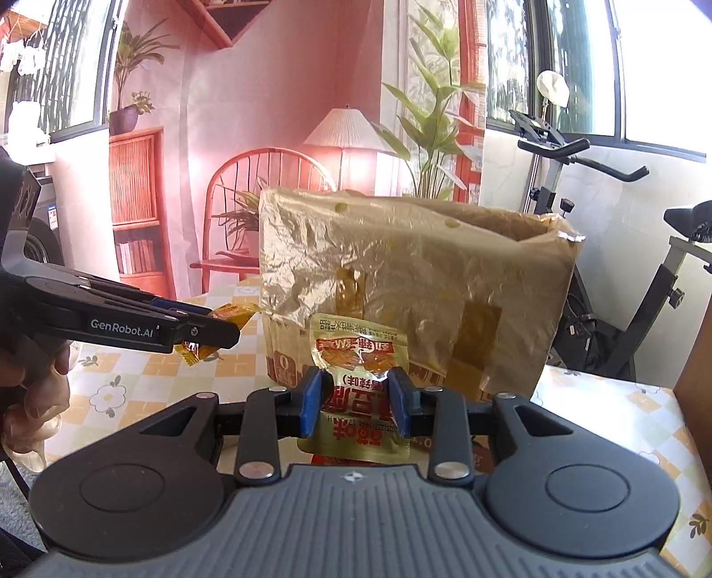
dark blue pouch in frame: No
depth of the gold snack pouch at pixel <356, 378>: 13.5 cm
